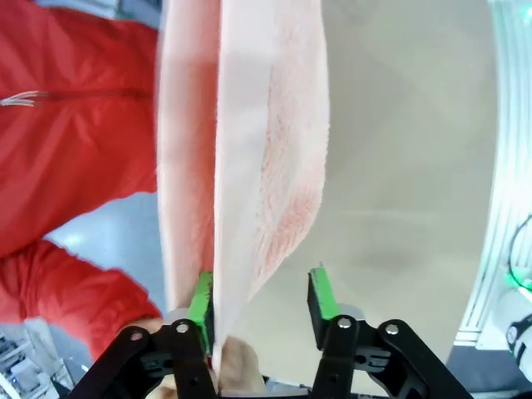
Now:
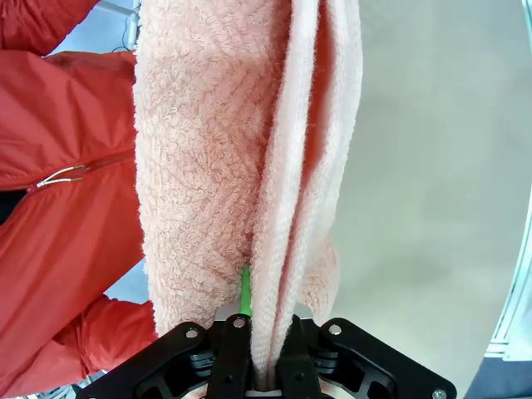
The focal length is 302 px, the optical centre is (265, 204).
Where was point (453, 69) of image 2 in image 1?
[416, 59]
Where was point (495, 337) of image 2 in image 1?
[467, 325]
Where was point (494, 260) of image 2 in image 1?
[459, 245]
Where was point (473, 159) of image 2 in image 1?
[435, 145]
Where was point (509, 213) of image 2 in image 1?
[473, 198]
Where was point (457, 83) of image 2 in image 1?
[420, 73]
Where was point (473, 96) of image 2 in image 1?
[436, 84]
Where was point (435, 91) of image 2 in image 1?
[398, 81]
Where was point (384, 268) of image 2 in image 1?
[348, 252]
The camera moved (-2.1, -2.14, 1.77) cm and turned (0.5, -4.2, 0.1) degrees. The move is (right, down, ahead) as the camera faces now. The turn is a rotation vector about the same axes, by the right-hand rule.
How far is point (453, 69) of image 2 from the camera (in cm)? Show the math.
Same point in image 1: (416, 59)
Lens distortion: too large to triangulate
Depth: about 38.6 cm
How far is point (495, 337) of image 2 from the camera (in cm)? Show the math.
Same point in image 1: (467, 325)
Lens distortion: too large to triangulate
Depth: about 54.9 cm
